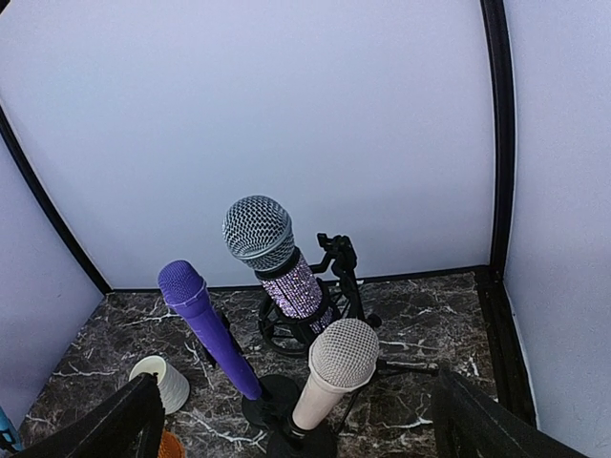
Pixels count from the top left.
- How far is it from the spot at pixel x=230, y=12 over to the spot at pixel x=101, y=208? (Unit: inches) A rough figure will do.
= 25
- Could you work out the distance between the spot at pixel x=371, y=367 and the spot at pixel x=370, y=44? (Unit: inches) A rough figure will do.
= 18
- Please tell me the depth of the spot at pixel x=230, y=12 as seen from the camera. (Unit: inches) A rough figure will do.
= 18
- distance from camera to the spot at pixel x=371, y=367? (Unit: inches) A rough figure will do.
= 8
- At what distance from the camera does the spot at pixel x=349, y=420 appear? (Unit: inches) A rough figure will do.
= 18
